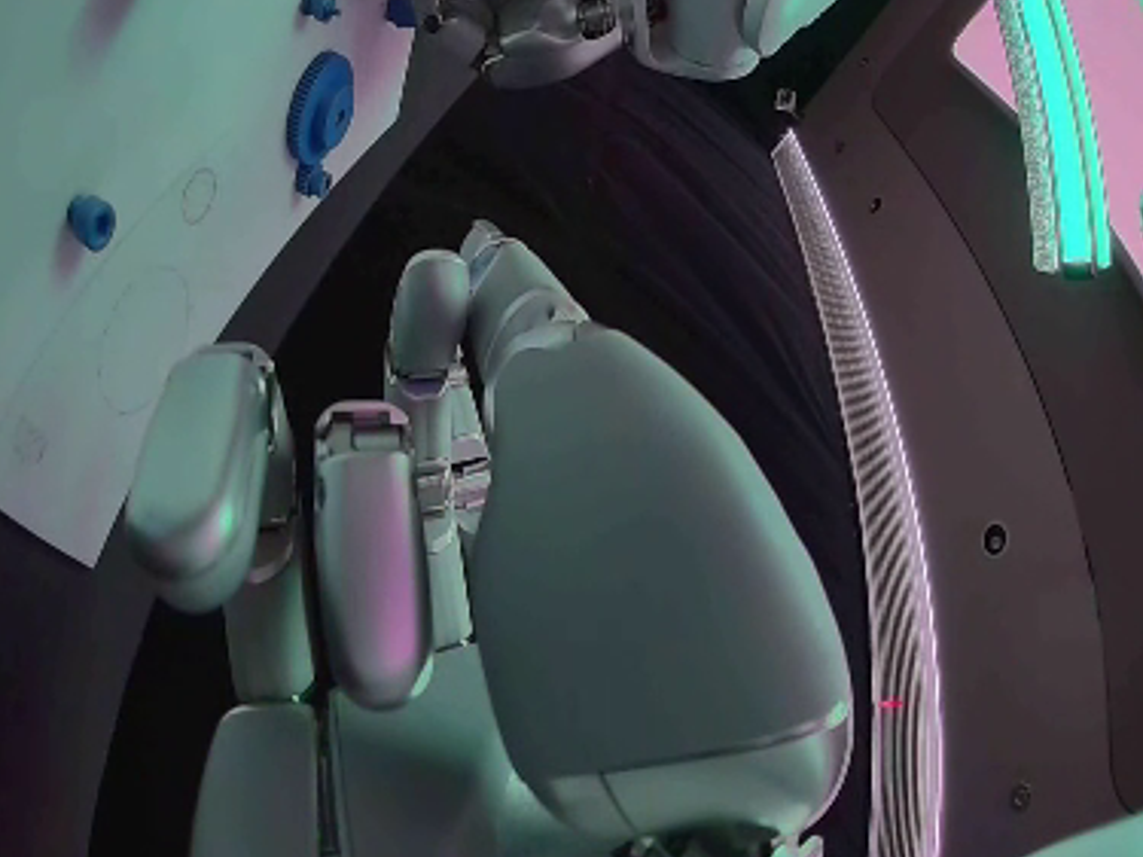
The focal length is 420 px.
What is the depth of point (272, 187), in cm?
22.0
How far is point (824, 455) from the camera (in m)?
1.166
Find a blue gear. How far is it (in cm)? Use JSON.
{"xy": [321, 108], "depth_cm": 21.1}
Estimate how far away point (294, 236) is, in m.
0.293
